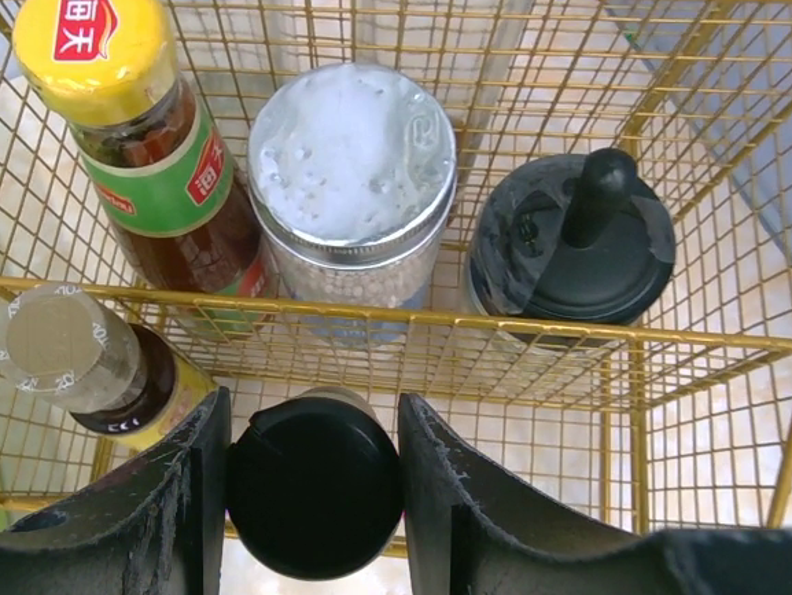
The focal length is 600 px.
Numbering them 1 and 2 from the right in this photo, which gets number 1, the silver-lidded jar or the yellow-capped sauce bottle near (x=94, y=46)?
The silver-lidded jar.

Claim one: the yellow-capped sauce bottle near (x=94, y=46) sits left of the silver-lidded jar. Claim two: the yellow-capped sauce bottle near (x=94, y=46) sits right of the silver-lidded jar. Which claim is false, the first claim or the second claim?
The second claim.

